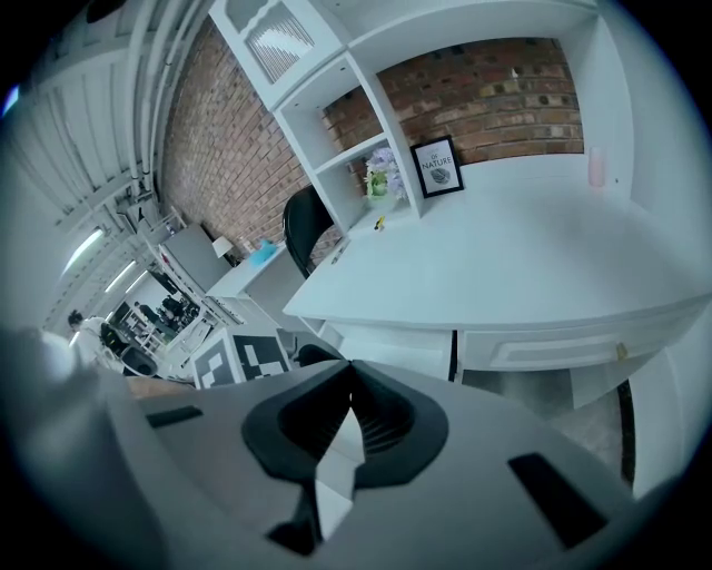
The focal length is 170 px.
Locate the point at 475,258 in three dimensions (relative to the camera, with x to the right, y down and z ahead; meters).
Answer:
(0.212, -0.037, 0.252)

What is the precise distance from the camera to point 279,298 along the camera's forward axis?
1.045 metres

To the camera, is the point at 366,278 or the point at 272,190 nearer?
the point at 366,278

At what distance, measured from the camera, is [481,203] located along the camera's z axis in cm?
38.2

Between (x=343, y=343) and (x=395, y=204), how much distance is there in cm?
54.9

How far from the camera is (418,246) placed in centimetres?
35.9

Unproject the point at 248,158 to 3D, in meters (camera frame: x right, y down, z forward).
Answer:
(-0.681, -0.796, 0.858)

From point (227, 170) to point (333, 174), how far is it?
1.094 meters

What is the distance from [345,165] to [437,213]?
1.474ft

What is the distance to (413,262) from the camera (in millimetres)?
324

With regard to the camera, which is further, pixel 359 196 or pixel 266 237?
pixel 266 237

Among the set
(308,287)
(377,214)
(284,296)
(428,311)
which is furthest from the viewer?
(284,296)

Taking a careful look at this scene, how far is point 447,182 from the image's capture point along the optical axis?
51.8 centimetres

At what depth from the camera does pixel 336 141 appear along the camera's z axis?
25.25 inches

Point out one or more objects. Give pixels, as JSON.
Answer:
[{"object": "small pink container", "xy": [599, 166]}]

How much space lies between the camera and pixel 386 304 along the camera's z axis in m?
0.271

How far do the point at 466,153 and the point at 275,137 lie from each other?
3.076 ft

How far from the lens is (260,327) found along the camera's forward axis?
0.137 meters
